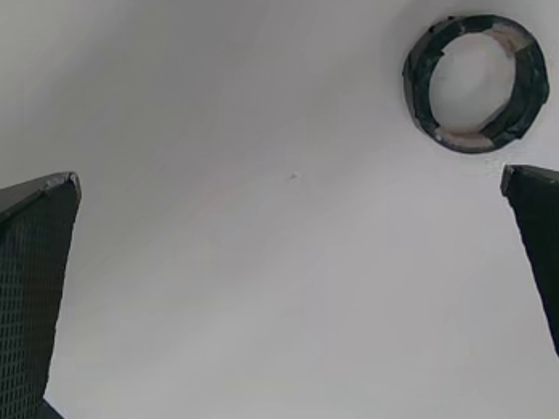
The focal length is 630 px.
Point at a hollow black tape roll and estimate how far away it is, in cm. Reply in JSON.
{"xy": [529, 95], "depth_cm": 19.3}
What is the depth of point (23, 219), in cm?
7.8
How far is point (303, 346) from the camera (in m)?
0.228
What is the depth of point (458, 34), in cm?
19.0
